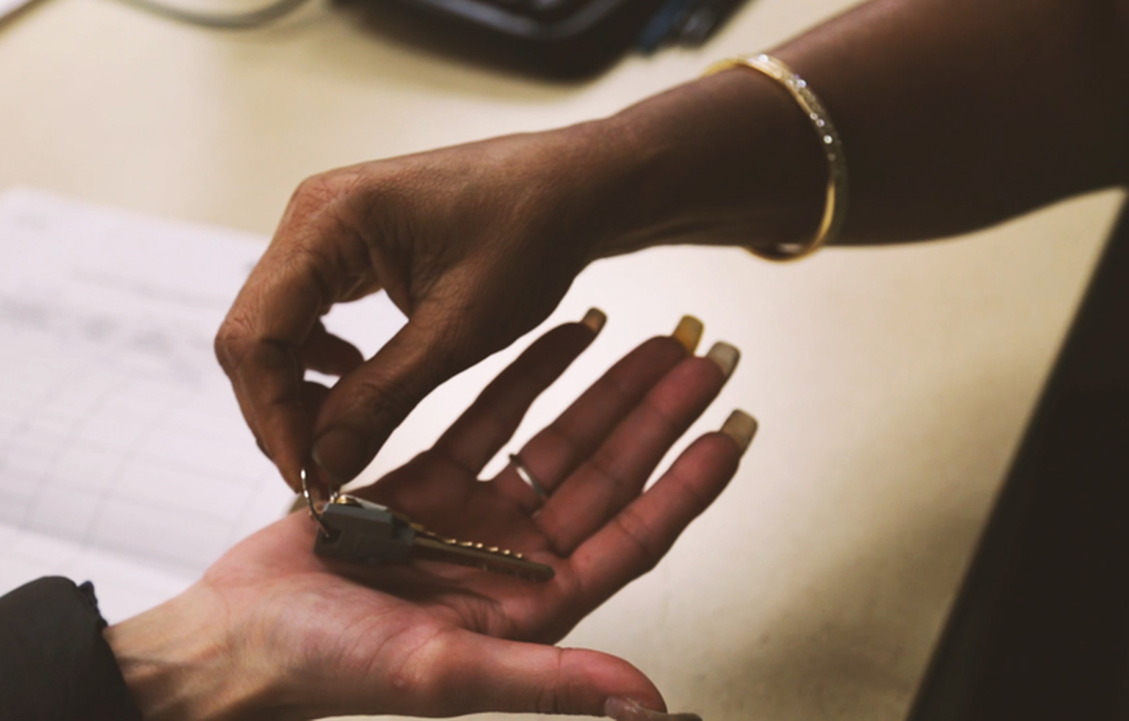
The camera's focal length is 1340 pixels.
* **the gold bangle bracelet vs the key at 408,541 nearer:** The key
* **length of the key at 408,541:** 6.0 cm
